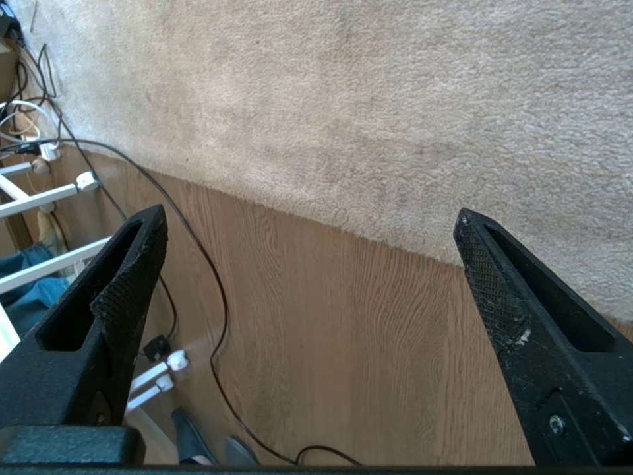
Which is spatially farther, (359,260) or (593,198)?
(359,260)

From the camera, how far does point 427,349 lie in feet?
1.655

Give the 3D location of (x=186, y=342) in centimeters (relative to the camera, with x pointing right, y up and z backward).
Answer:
(-31.7, -25.6, -101.5)

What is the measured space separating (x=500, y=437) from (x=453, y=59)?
15.43 inches

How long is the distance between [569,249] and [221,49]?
431mm

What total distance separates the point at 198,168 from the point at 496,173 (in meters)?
0.456

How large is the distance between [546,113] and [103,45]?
0.717 metres

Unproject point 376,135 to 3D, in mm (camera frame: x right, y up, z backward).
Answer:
(57, 99, -427)

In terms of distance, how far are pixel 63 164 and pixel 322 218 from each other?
0.978 meters

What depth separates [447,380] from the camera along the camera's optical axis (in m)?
0.502

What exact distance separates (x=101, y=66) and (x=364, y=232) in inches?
23.85

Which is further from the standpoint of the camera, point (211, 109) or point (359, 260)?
point (211, 109)

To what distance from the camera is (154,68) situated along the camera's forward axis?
0.639 m

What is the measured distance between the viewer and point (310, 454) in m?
0.810

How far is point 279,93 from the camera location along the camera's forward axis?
492 millimetres

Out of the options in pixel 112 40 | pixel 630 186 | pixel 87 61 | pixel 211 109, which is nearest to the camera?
pixel 630 186

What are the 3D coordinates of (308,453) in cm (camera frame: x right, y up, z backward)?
(-1.5, -41.2, -81.2)

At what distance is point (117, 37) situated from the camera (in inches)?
26.69

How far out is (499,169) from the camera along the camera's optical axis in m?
0.361

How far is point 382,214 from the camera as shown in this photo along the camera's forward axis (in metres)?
0.460

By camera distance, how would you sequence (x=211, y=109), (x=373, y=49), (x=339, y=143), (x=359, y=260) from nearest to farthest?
1. (x=373, y=49)
2. (x=339, y=143)
3. (x=359, y=260)
4. (x=211, y=109)

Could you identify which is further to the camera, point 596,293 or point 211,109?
point 211,109

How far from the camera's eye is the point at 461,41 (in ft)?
1.123
